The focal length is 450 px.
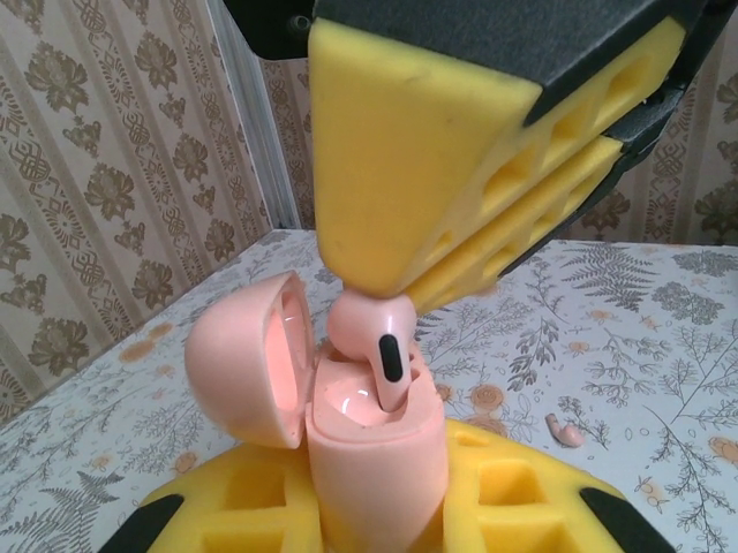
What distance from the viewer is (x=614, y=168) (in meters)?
0.102

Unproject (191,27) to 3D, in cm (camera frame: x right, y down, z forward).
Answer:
(-26.7, -36.9, 65.5)

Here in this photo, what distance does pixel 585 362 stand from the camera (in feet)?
1.291

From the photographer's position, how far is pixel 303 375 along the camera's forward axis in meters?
0.073

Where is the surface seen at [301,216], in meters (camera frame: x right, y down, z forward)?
(-0.136, -0.116, 0.855)

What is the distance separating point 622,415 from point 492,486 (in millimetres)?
328

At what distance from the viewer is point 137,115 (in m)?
0.592

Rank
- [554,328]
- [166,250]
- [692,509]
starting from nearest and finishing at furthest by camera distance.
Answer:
[692,509]
[554,328]
[166,250]

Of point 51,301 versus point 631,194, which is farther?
point 631,194

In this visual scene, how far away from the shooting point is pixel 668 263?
1.655 ft

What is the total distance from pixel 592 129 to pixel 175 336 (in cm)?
55.1

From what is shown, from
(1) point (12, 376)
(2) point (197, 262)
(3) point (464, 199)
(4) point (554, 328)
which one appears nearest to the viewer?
(3) point (464, 199)

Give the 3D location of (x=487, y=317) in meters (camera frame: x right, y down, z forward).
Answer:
(0.121, 0.042, 0.474)

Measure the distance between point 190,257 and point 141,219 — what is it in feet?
0.328

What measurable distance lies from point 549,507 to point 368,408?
2.7 cm

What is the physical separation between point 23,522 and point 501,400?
38.5 centimetres

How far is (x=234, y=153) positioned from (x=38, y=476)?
0.533 m

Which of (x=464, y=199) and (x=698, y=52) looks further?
(x=698, y=52)

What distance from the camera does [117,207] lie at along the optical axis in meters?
0.577

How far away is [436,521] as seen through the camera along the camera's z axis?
61 mm

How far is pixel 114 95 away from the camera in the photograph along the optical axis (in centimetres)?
56.2

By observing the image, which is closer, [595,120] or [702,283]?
[595,120]

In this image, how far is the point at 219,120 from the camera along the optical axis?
2.357 feet
